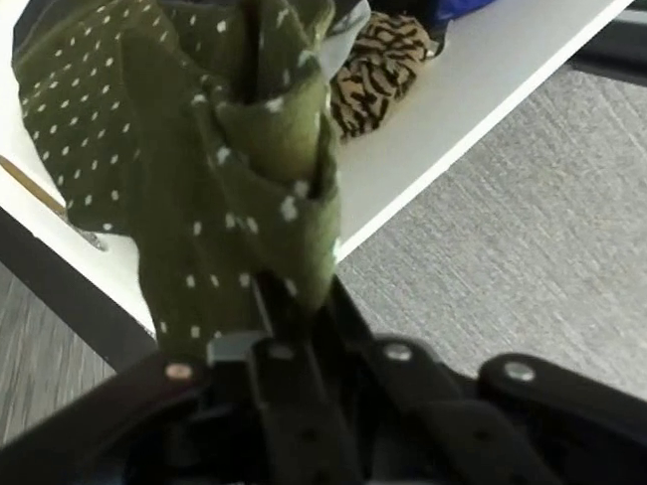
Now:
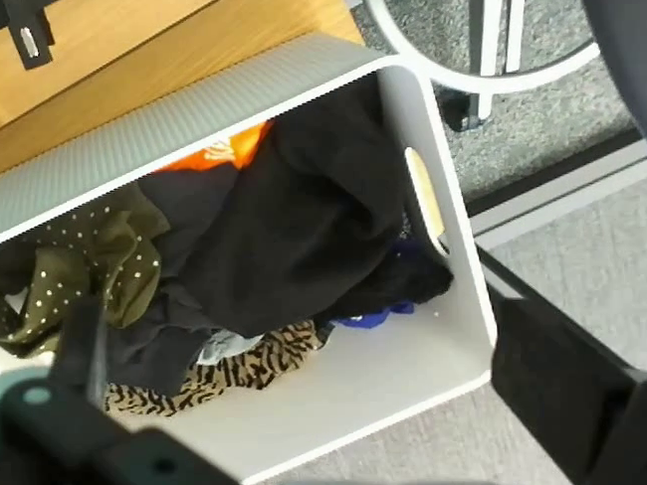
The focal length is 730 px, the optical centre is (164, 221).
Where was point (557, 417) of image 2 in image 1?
on the gripper
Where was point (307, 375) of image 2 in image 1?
[428, 92]
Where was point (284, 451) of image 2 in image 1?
[421, 163]
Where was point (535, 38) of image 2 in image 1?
out of view
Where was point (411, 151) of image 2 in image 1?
out of view
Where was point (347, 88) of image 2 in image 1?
out of view
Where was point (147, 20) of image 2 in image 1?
out of view
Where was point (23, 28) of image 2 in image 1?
out of view
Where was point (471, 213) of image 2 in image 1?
out of view
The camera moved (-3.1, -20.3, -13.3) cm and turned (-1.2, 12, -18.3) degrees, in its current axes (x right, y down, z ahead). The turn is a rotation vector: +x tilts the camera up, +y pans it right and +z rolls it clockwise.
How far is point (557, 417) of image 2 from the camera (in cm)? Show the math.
Same point in image 1: it moves with the camera, so can't triangulate
Depth by eye ≈ 13.6 cm
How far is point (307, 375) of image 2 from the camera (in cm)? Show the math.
Same point in image 1: (428, 92)
Lens distortion: small
Without the rotation = (428, 92) rotated by (1.2, -12, 18.3) degrees = (295, 145)
Shift in y = 145 − 375 = -230 px
Pixels from centre = 145 − 221 = -76 px
Depth = (focal length × move down − pixels from centre × move ahead) / shift = (730 × (-20.3) − (-76) × (-13.3)) / (-230) = (-14819 − 1010.8) / (-230) = -15829.8 / (-230) = 68.8 cm
